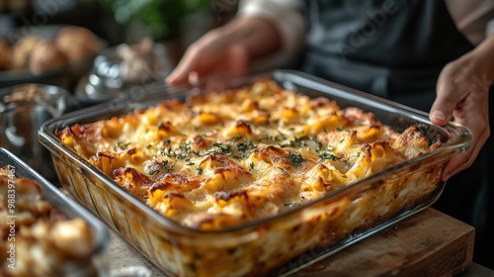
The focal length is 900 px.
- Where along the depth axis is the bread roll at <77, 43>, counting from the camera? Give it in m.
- Around 1.57 meters
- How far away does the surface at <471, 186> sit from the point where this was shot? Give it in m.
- Around 1.14 meters
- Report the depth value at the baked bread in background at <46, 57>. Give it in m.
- Around 1.48 meters
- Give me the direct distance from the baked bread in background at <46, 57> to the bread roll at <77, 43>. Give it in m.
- Around 0.10 meters
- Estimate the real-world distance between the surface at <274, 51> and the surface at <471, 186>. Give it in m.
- Around 0.44 meters
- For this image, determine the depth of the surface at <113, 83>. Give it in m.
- Around 1.38 meters
